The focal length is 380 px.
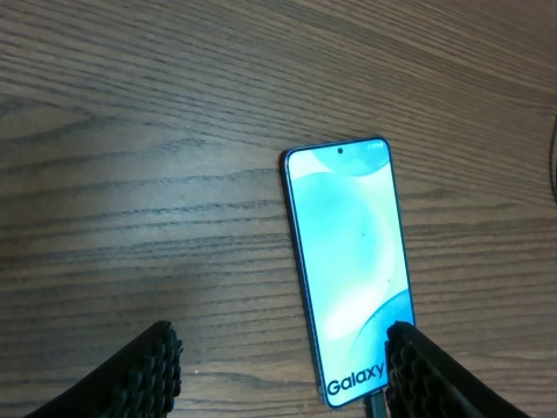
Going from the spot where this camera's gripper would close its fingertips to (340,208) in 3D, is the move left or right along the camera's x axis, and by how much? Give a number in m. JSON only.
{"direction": "right", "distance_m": 0.040}

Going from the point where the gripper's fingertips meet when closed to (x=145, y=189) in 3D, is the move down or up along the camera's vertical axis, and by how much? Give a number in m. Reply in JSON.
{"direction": "up", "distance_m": 0.044}

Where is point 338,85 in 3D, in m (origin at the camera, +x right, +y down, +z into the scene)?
(0.038, -0.079, 0.240)

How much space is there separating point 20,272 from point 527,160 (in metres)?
0.36

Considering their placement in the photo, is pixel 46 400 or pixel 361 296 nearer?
pixel 46 400

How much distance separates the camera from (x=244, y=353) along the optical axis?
213 mm

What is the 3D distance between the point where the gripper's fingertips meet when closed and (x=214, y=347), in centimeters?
12.3

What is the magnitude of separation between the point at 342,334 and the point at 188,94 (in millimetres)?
167

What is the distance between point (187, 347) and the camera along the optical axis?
3.02 inches

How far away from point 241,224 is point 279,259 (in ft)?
0.10

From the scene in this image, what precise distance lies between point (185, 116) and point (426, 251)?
0.19m

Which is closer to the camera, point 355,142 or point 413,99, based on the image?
point 355,142

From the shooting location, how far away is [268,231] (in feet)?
0.72

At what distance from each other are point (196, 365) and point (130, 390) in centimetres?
14.4

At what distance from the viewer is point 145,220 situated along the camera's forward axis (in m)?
0.19

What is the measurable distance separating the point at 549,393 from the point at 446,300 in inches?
6.02

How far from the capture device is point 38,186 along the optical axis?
173 millimetres

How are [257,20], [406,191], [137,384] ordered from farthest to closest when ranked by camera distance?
1. [406,191]
2. [257,20]
3. [137,384]

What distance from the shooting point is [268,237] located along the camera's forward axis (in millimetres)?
220

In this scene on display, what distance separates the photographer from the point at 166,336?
8.8 cm

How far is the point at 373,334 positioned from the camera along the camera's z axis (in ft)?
0.79

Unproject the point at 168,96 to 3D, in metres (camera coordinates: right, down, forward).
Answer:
(-0.058, -0.059, 0.197)

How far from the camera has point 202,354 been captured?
0.20m

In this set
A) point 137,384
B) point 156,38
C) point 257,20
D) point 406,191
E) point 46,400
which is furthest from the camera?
point 406,191

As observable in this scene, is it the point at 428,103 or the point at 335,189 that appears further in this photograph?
the point at 428,103

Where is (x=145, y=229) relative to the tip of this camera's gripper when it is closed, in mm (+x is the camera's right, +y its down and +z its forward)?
(-66, -23, 97)

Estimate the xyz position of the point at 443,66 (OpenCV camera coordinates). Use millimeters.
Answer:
(122, -105, 278)
